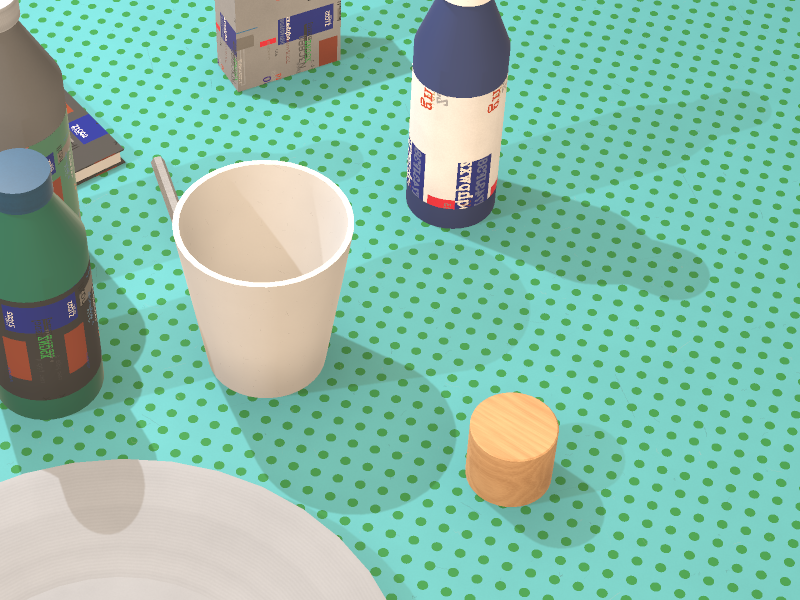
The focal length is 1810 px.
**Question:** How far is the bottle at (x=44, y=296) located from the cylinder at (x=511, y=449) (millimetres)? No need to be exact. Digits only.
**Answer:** 227

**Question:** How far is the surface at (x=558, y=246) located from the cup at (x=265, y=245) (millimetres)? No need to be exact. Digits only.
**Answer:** 170

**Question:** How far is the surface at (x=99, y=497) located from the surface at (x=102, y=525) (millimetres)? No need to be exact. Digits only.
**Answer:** 14

